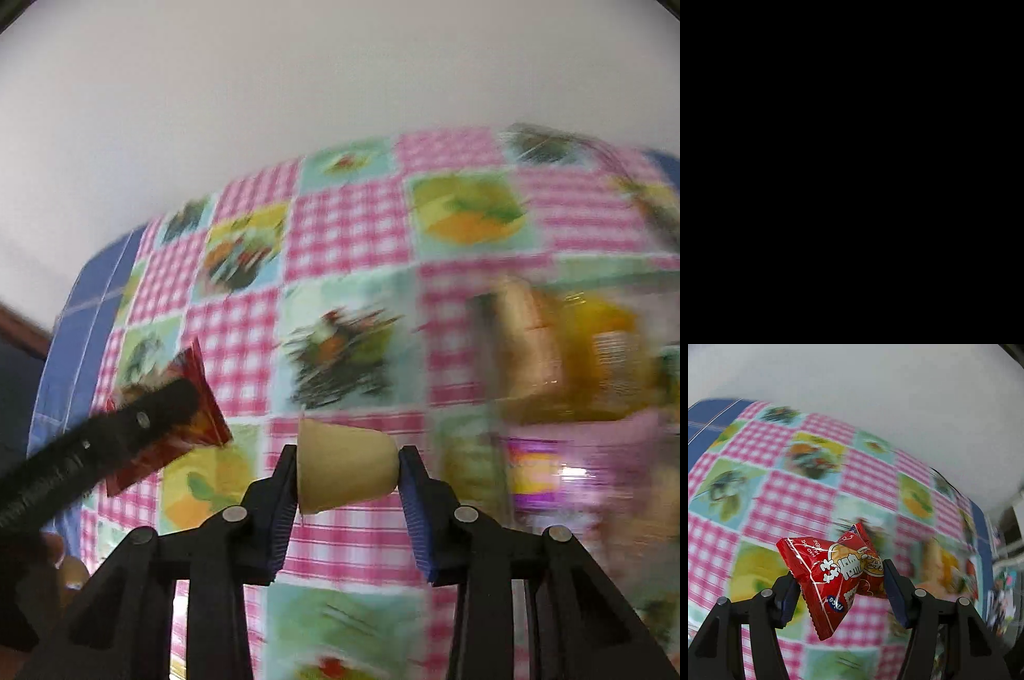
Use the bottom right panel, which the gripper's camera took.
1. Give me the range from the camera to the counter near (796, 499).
236 millimetres.
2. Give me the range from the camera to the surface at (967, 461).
412 millimetres.
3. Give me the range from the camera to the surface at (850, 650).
166 millimetres.
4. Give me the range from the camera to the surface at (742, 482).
207 millimetres.
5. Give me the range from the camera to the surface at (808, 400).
318 millimetres.
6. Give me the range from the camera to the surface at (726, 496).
186 millimetres.
